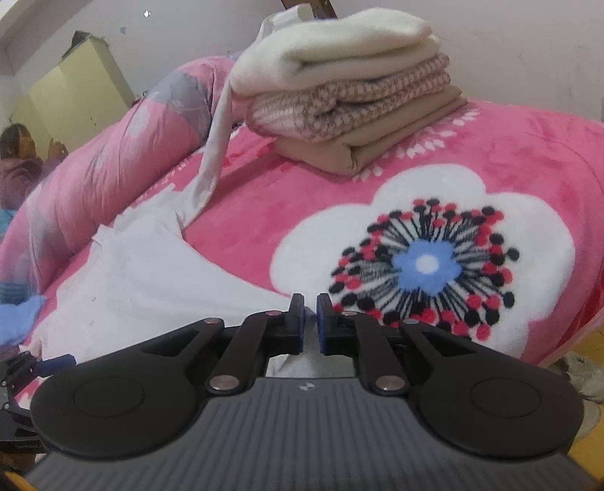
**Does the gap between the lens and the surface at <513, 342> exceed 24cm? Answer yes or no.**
No

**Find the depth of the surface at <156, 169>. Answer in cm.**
71.5

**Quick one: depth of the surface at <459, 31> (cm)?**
80.6

